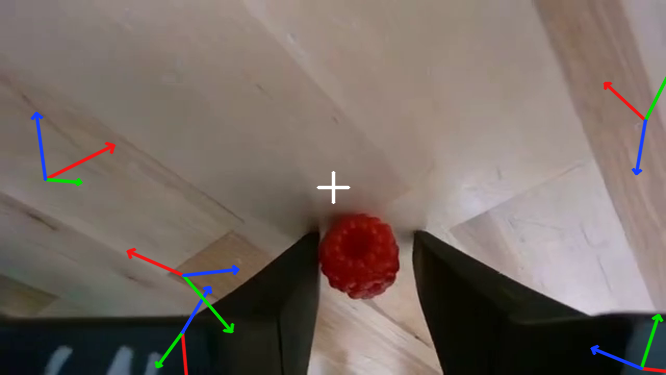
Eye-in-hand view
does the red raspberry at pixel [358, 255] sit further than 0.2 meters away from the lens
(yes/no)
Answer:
no
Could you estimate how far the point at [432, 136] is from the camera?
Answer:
0.085 meters
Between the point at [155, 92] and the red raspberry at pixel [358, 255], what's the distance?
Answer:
0.067 meters
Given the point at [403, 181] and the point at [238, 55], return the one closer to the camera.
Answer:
the point at [238, 55]
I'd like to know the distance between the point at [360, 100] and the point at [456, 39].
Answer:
0.023 meters
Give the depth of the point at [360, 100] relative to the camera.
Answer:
0.078 meters
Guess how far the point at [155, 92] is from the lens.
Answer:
0.076 meters
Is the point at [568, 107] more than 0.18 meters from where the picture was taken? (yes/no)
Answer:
no
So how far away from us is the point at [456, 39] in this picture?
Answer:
0.069 meters
